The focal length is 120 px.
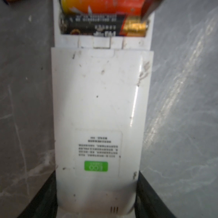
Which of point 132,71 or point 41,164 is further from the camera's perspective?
point 41,164

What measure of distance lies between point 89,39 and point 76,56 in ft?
0.036

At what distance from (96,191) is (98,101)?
0.056m

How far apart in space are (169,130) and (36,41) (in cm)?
10.9

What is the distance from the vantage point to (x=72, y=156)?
0.239 ft

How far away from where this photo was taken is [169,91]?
87 millimetres

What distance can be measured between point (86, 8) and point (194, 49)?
0.225ft

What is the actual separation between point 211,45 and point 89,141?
92 mm

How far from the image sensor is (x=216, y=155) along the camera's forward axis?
98mm

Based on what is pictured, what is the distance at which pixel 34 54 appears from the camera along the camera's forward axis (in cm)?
7.8

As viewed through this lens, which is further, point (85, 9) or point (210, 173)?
point (210, 173)

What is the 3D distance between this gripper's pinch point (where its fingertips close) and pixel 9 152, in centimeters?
7.4

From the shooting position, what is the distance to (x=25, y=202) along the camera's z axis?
0.350 feet

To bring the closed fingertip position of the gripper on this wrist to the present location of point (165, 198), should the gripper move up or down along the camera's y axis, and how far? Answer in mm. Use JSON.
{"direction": "down", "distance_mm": 19}

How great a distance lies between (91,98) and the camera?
6.7 centimetres

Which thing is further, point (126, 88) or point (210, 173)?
point (210, 173)

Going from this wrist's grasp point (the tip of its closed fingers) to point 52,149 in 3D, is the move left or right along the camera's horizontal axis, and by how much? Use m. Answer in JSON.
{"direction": "left", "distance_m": 0.035}

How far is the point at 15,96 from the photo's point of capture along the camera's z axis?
85 millimetres

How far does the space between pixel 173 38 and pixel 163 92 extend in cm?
3.1

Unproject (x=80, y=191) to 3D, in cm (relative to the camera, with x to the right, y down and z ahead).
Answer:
(-1.9, 5.0, 7.9)

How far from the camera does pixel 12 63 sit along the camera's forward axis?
79 millimetres

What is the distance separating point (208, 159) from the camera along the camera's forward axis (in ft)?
0.324

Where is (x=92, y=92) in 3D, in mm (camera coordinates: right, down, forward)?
(-10, -9, 67)

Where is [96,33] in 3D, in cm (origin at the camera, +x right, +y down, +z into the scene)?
(-0.7, -3.8, 6.4)

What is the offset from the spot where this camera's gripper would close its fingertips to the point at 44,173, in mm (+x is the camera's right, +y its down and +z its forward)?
(-44, 2, 5)
